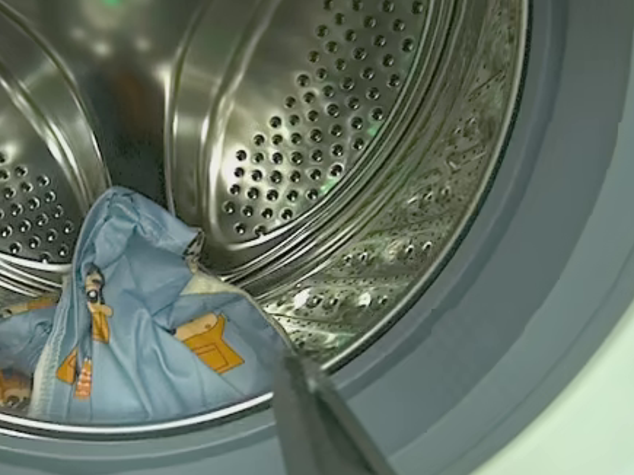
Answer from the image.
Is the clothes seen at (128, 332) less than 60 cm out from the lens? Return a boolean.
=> True
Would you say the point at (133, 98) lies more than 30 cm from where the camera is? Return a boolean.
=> True
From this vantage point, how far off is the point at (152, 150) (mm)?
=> 496 mm.
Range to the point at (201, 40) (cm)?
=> 47.5 cm.
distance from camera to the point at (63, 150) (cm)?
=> 46.8 cm.
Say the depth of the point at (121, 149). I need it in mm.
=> 487 mm.
